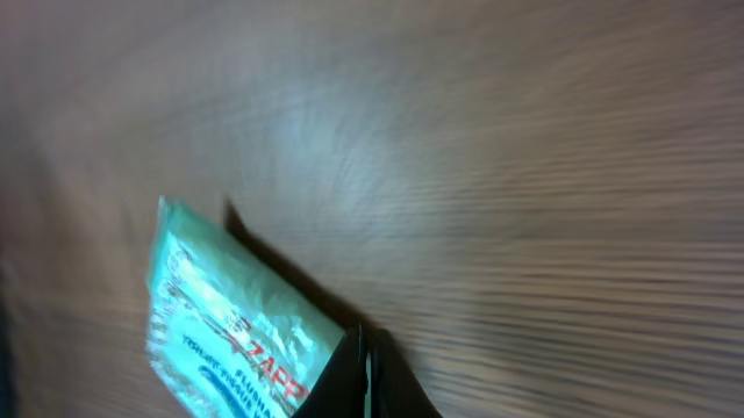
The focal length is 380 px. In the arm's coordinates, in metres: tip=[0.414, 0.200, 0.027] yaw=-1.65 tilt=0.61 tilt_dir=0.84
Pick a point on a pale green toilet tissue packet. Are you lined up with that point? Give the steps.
Pale green toilet tissue packet: at (244, 340)
Where the gripper would land if lowered straight down: (423, 304)
Gap right in the image ≈ -0.057 m
Gap up in the image ≈ -0.015 m
Image right, in the arm's axes = (cos(yaw), sin(yaw)) = (cos(-1.65), sin(-1.65)) = (-0.079, -0.997)
Image up, in the arm's axes = (-sin(yaw), cos(yaw)) = (0.997, -0.079)
Move = gap right * image right + gap up * image up = -0.057 * (-0.079, -0.997) + (-0.015) * (0.997, -0.079) = (-0.010, 0.058) m
Goal = tip + move = (0.414, 0.200) + (-0.010, 0.058) = (0.404, 0.258) m
Length of the move = sqrt((-0.010)^2 + 0.058^2) = 0.059 m
Lined up (within 0.02 m)? 0.059 >= 0.02, so no
